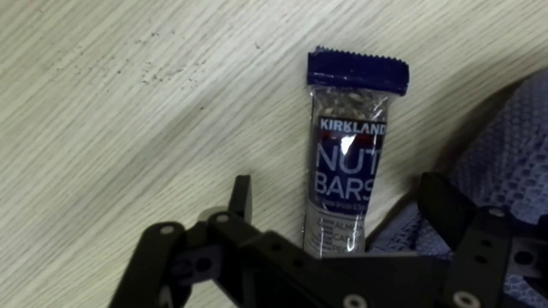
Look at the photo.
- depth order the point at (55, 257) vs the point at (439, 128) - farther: The point at (55, 257).
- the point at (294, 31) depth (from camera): 15 cm.
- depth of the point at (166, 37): 16 cm.
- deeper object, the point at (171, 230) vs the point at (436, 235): The point at (436, 235).
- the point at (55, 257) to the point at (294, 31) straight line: 19 cm.
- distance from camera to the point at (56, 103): 17 cm.
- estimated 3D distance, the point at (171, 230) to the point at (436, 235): 13 cm.
